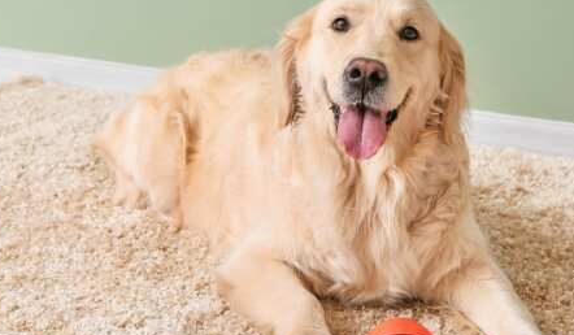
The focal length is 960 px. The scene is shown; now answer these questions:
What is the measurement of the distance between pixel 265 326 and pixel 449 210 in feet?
1.83

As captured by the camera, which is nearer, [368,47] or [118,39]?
[368,47]

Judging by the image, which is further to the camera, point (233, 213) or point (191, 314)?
point (233, 213)

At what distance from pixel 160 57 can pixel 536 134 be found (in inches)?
75.2

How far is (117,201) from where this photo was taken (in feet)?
10.7

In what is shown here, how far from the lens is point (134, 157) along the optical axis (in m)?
3.32

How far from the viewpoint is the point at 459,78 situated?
2436mm

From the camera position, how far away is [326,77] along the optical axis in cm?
233

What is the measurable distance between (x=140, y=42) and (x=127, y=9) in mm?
175

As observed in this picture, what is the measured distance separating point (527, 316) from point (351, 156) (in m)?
0.55

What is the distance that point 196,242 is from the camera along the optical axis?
114 inches

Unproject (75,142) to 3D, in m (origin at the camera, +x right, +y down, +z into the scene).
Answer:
(-0.88, -0.11, 4.00)

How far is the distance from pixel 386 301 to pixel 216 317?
1.42ft

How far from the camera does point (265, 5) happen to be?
438 centimetres

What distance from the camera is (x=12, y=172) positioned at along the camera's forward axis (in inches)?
140

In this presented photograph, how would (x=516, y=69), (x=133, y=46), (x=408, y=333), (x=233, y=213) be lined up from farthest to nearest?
1. (x=133, y=46)
2. (x=516, y=69)
3. (x=233, y=213)
4. (x=408, y=333)

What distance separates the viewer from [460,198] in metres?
2.44

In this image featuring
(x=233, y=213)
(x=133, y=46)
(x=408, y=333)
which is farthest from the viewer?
(x=133, y=46)

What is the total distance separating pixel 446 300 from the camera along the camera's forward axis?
242cm

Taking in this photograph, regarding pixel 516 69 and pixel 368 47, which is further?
pixel 516 69

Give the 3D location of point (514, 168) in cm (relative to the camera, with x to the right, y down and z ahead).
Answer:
(87, 0, 368)

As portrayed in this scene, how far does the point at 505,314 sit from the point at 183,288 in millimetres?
831

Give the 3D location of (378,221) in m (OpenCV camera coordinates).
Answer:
(0.23, 0.13, 2.38)
